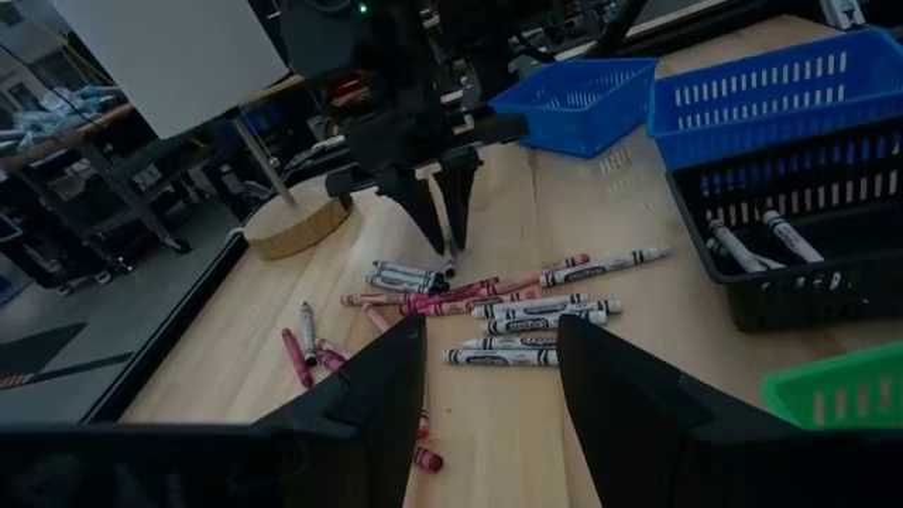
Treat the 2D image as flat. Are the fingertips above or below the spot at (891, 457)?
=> Above
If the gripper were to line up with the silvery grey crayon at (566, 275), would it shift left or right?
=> right
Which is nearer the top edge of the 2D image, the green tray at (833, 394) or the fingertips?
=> The fingertips
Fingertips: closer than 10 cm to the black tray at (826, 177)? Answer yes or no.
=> No
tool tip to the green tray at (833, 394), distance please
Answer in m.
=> 0.137
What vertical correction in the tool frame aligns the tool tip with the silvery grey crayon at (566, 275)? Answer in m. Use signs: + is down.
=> 0.067
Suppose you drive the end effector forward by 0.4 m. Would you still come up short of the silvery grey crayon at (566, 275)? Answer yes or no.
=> No
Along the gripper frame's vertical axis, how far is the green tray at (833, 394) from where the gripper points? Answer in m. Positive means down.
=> 0.045
